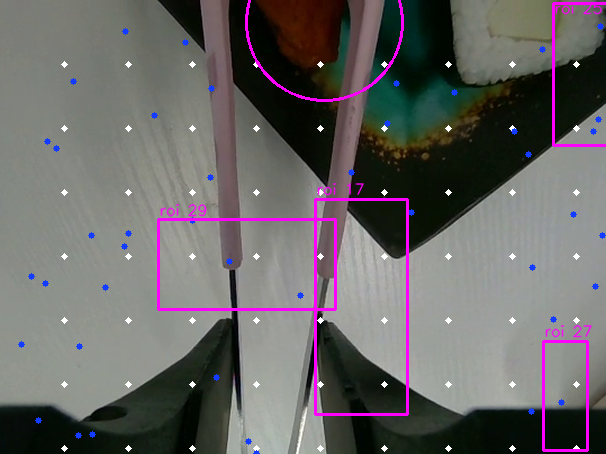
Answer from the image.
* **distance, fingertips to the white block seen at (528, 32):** 11.7 cm
